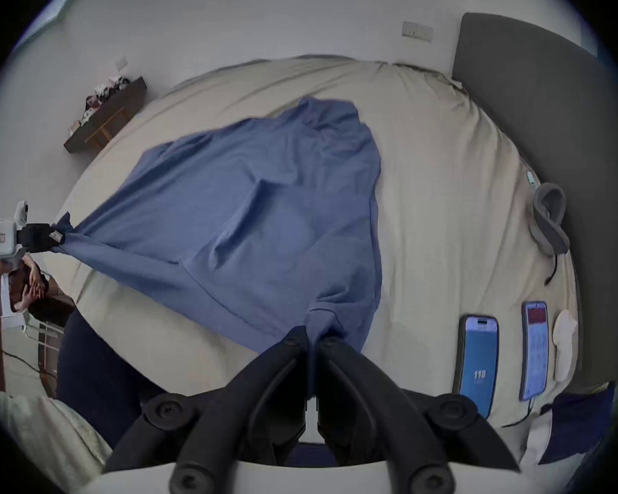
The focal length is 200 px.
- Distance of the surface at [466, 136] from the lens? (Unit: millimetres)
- Approx. 370 millimetres
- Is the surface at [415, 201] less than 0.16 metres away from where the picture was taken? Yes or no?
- No
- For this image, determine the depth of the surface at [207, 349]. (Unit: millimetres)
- Approx. 202 millimetres
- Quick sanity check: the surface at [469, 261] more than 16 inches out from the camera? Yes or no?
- No
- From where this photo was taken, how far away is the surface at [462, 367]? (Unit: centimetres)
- Approx. 16.6 centimetres
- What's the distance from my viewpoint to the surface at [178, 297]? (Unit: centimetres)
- Approx. 22.4 centimetres
